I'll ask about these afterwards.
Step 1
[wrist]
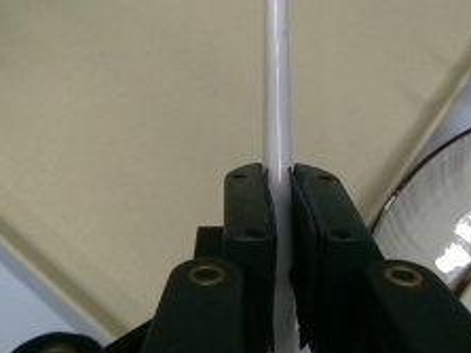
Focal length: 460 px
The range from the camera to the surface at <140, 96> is 28.0cm.
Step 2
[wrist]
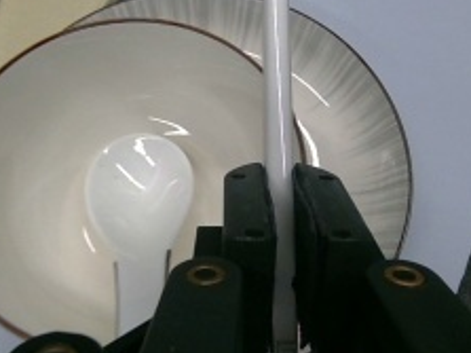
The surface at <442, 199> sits 23.4cm from the camera.
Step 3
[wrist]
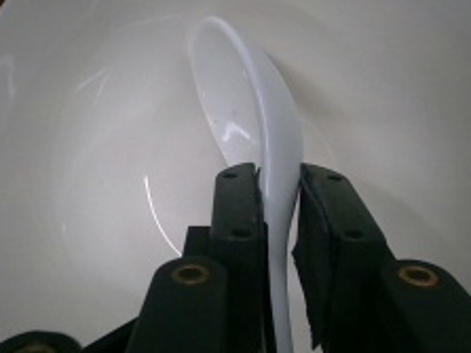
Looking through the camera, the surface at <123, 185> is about 19.1cm away.
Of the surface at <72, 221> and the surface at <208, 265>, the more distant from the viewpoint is the surface at <72, 221>.
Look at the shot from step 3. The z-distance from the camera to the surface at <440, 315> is 6.1cm.
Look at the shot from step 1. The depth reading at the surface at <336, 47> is 30.2cm.
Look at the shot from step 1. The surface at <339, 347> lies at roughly 8.1cm from the camera.
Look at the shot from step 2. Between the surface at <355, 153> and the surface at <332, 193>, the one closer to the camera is the surface at <332, 193>.
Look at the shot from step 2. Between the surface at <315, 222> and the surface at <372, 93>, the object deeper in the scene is the surface at <372, 93>.
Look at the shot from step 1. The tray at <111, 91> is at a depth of 28.0cm.
